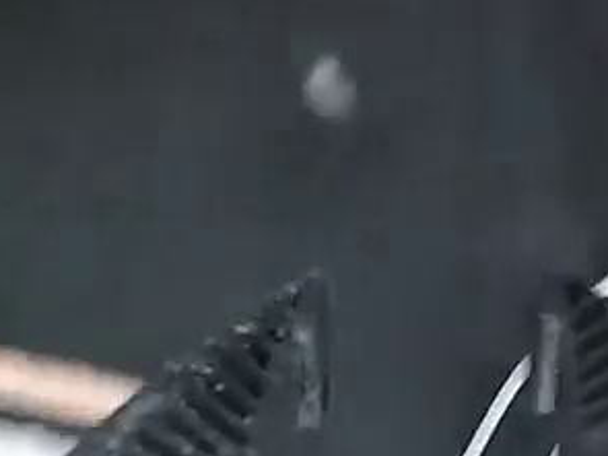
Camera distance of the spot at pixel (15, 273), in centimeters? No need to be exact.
20 centimeters
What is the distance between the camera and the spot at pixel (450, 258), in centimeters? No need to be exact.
20 centimeters
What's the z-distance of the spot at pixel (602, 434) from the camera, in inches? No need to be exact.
4 inches
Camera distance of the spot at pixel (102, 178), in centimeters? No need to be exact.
19 centimeters
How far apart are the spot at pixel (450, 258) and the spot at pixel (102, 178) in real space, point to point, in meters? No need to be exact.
0.07 meters
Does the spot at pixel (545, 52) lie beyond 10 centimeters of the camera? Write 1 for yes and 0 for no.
1
